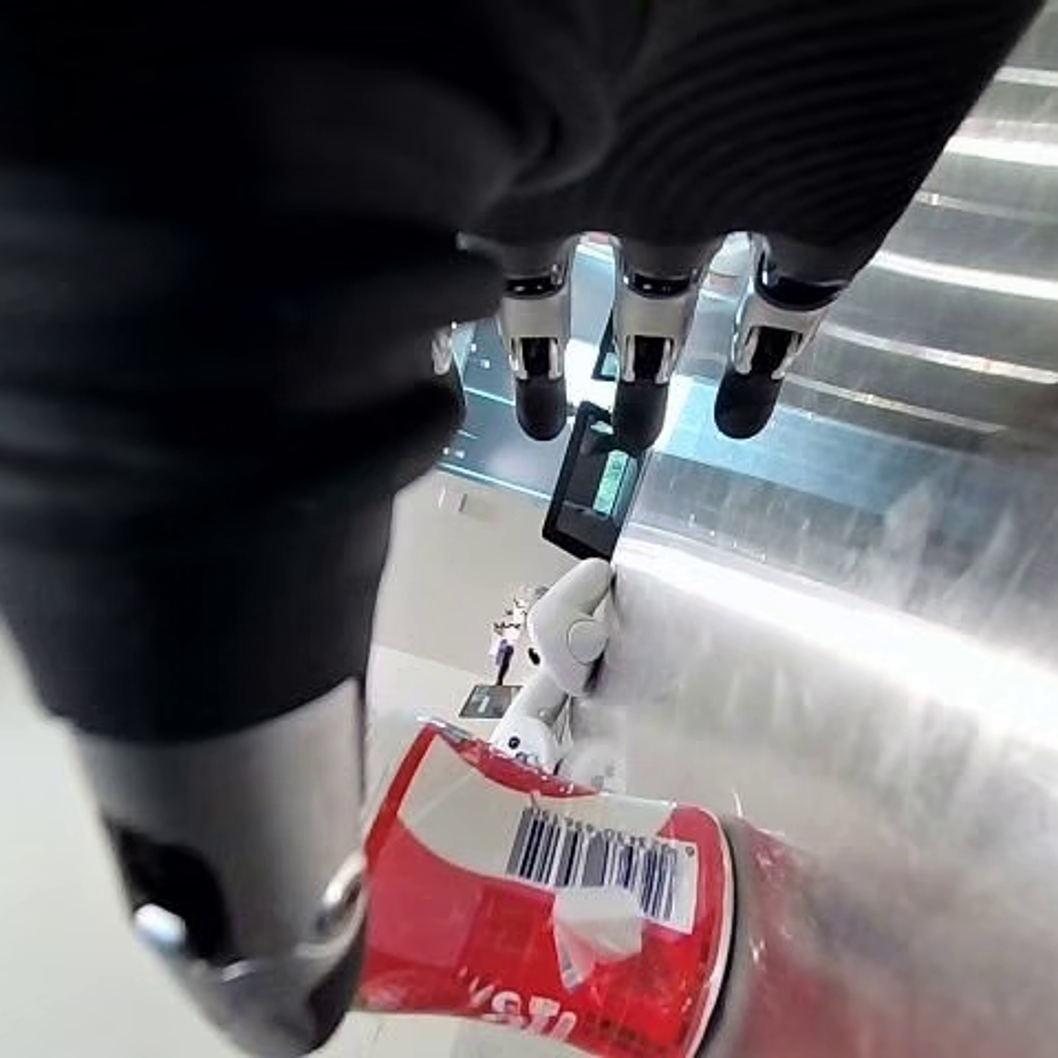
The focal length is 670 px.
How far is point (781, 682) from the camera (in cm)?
19.3
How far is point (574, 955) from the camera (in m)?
0.157
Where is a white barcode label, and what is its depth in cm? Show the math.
Position in the image: (558, 854)
Opposite edges: (512, 847), (695, 889)
Size in the image = sqrt((695 - 512)**2 + (889 - 847)**2) = 188 px
Physical size ~ 4.6 cm
Depth = focal length * physical size / size in the image = 670 * 4.6 / 188 = 16.4 cm
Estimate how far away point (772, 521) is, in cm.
24.0
